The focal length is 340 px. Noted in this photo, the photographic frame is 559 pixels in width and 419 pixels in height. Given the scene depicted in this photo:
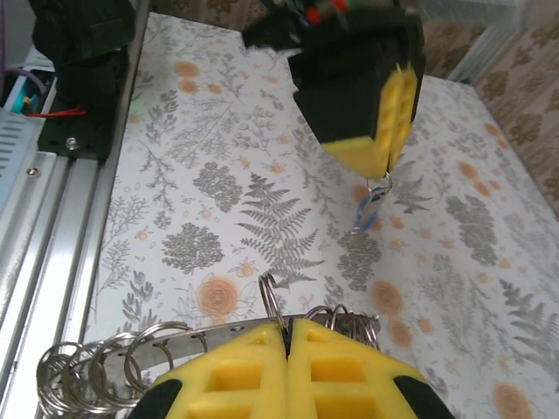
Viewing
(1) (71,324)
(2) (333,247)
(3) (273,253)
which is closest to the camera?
(1) (71,324)

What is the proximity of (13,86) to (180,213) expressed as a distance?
266 mm

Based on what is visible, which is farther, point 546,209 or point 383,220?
point 546,209

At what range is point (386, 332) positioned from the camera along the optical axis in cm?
37.3

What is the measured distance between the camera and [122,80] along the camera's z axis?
453 millimetres

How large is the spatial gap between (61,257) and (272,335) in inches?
12.35

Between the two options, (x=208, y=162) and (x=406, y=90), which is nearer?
(x=406, y=90)

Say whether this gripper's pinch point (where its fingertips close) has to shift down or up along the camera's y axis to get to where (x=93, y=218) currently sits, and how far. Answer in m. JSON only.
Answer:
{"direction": "up", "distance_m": 0.026}

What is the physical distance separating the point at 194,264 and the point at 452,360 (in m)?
0.30

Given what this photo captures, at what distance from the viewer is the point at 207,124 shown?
46.8 cm

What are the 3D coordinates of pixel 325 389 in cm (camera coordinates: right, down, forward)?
(0.8, 3.2, 6.0)

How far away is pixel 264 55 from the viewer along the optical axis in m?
0.60

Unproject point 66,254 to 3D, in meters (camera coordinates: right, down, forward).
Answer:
(-0.204, 0.043, 0.320)

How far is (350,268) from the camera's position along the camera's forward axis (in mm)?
405

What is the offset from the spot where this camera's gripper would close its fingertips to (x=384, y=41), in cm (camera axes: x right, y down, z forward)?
(4.9, -11.8, 7.3)

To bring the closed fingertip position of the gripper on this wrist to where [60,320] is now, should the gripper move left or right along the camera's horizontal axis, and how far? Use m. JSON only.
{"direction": "left", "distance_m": 0.191}

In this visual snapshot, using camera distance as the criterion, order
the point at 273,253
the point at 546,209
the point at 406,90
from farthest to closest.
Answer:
the point at 546,209 → the point at 273,253 → the point at 406,90

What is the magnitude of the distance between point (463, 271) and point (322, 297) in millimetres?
216

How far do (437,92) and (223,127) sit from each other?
497 millimetres

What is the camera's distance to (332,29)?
0.15m

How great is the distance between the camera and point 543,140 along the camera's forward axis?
0.66 m

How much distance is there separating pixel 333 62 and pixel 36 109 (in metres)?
0.40

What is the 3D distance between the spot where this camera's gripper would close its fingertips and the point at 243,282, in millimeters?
270

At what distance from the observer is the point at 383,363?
0.07 meters

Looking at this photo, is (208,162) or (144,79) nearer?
(208,162)

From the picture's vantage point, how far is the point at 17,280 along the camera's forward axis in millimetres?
296

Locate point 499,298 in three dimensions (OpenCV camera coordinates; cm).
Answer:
(28.8, 11.8, 44.8)
